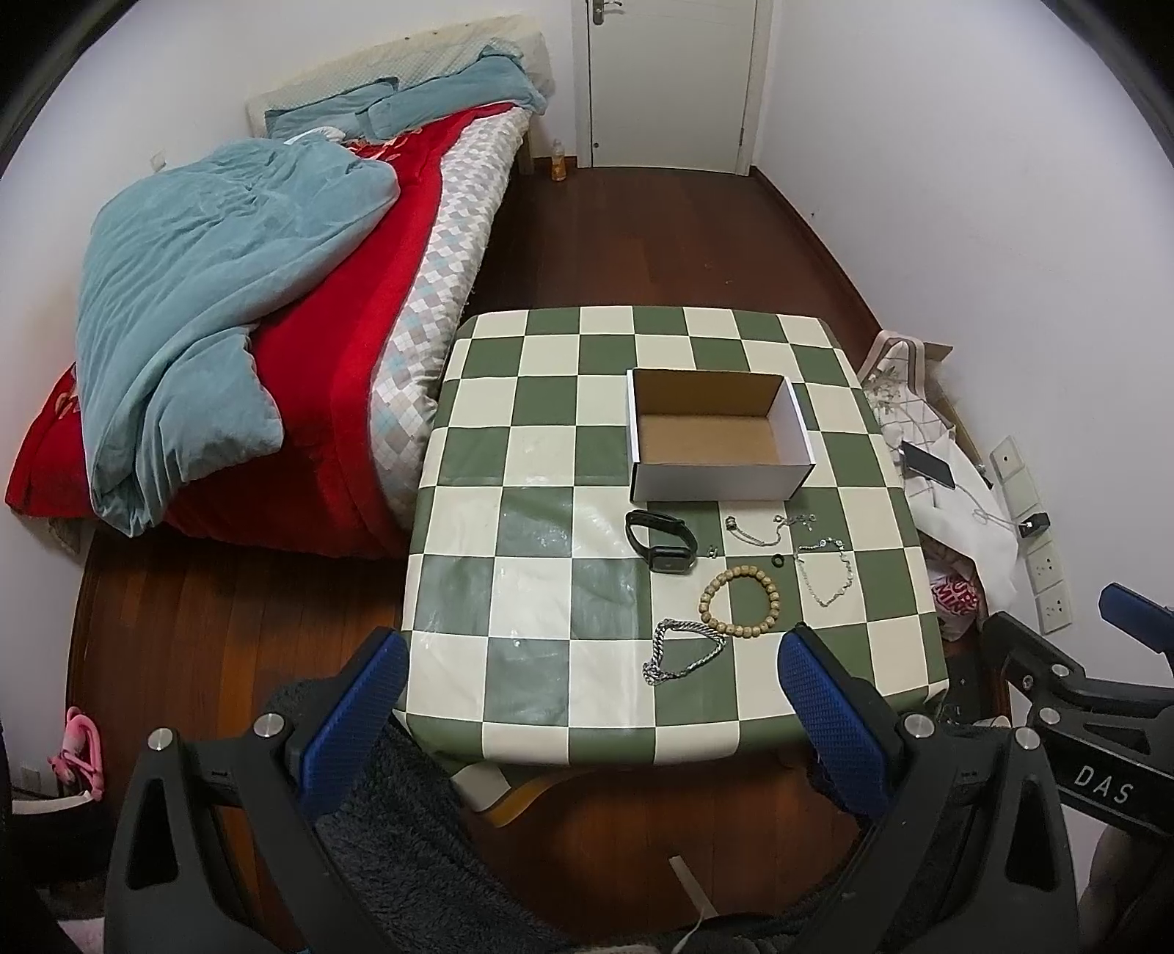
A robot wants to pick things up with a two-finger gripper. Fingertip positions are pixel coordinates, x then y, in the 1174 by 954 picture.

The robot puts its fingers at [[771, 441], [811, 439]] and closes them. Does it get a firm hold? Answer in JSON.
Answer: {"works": true}

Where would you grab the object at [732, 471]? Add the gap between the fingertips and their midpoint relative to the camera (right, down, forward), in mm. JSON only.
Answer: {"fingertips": [[610, 417], [649, 426]], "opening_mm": 40, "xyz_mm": [40, -77, 450]}

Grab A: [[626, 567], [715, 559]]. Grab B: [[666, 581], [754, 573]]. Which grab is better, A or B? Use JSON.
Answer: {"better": "A", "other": "slips"}

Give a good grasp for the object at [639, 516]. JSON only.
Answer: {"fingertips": [[627, 569], [707, 533]]}

